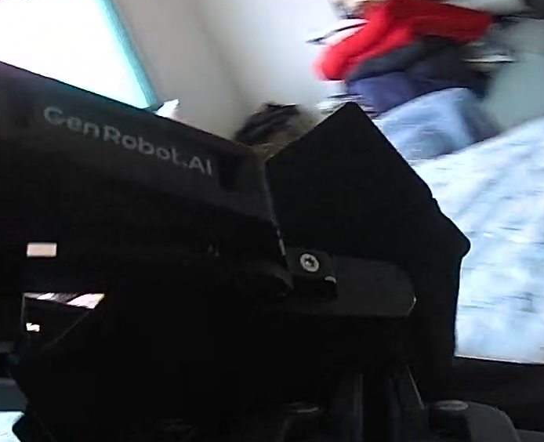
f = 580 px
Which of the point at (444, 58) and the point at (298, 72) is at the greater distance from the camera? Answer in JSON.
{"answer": "point at (298, 72)"}
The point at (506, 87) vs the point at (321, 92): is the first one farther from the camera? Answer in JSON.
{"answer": false}
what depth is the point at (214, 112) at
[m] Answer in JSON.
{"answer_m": 3.24}
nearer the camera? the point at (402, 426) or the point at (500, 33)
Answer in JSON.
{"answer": "point at (402, 426)"}
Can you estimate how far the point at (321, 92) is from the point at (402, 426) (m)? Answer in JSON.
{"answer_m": 3.06}
